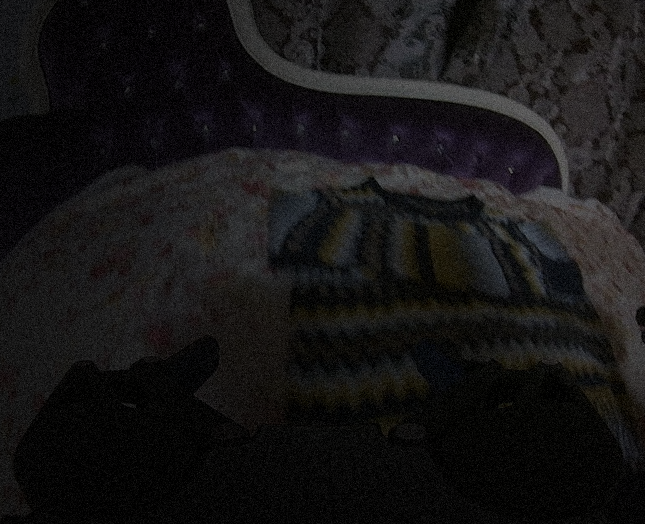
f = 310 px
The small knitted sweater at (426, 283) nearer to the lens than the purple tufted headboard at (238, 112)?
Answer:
Yes
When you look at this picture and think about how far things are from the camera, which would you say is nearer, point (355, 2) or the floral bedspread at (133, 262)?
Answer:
The floral bedspread at (133, 262)
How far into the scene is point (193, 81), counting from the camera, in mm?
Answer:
Around 476mm
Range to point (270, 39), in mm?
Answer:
Around 500mm
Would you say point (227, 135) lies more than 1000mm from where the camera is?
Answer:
No
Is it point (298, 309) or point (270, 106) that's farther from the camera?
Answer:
Point (270, 106)
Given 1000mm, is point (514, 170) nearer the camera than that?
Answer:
Yes
